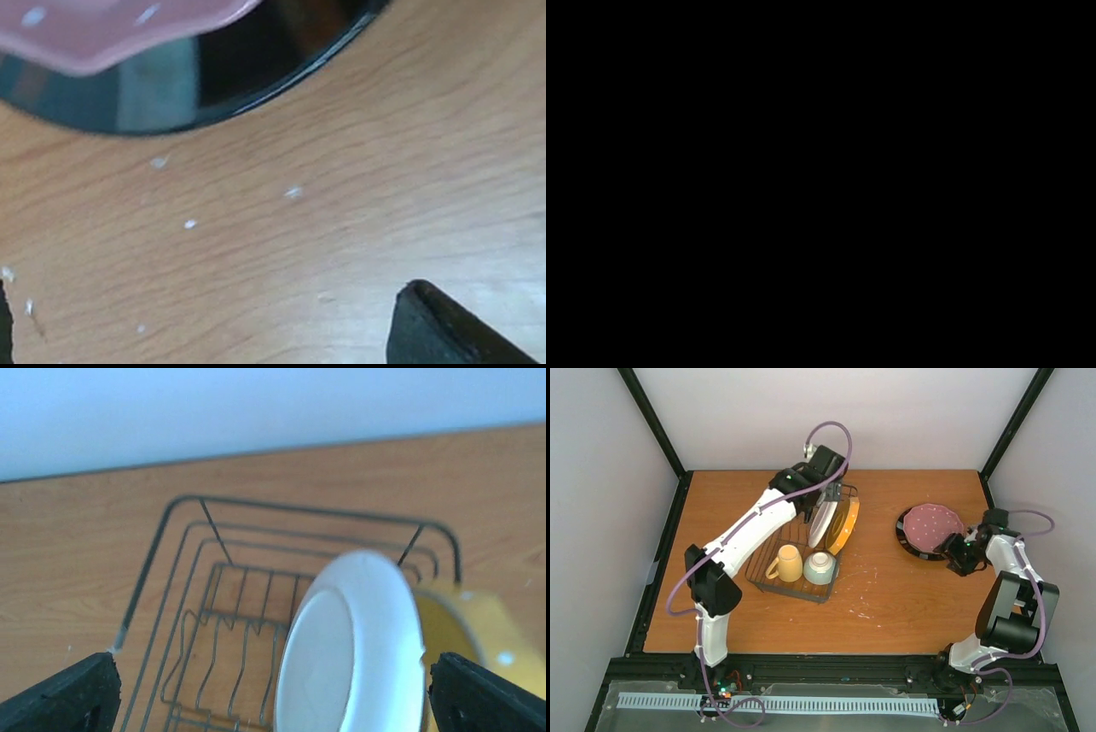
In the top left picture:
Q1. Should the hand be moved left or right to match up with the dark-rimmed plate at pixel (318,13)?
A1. Right.

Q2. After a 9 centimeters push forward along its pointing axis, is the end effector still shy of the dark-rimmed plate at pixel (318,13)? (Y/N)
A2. N.

